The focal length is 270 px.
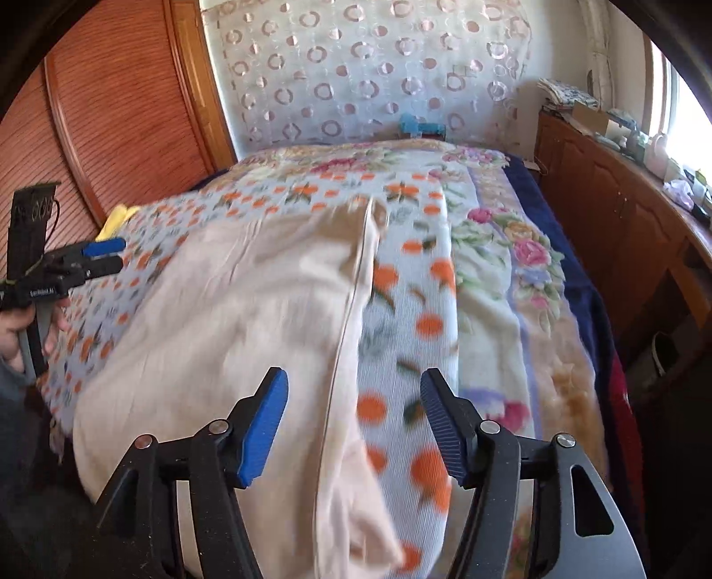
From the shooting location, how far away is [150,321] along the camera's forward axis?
20.5 cm

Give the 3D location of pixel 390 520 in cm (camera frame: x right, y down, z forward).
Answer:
(1.8, 10.8, 10.6)

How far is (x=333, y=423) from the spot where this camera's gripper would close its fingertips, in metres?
0.032

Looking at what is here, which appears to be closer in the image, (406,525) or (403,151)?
(406,525)

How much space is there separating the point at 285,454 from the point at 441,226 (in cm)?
23.2

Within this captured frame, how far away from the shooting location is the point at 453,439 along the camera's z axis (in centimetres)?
7.5

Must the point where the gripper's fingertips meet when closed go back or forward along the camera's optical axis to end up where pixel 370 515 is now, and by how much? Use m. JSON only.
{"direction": "back", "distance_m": 0.023}

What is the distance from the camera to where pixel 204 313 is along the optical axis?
0.649 feet

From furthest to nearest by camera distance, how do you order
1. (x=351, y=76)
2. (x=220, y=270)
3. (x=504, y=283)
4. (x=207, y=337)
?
(x=351, y=76)
(x=504, y=283)
(x=220, y=270)
(x=207, y=337)

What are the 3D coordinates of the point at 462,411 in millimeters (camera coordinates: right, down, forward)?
(36, 36, 83)

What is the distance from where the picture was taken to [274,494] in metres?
0.111

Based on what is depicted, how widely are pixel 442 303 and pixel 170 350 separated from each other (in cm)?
20.9

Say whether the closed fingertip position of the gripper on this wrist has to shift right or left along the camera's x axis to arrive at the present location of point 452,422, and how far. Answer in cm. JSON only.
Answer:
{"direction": "right", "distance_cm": 3.0}

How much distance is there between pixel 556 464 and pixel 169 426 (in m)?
0.202

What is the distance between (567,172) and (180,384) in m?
1.798

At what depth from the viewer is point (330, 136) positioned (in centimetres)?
178.8

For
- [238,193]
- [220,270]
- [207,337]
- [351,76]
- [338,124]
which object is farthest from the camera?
[338,124]

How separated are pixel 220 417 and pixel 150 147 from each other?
1230 mm

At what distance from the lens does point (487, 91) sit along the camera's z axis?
1265mm

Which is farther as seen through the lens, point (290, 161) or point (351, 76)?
point (351, 76)

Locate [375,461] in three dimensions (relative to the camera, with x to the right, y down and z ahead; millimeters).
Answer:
(11, 83, 128)

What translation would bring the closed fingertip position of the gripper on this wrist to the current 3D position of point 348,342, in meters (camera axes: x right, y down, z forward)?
(-0.006, -0.012, 0.043)

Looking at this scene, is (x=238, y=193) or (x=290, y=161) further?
(x=290, y=161)

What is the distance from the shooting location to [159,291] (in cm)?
22.8

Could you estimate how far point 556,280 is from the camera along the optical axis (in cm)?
49.9

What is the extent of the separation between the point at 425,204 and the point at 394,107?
1.798 m

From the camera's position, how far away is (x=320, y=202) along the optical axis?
11.97 inches
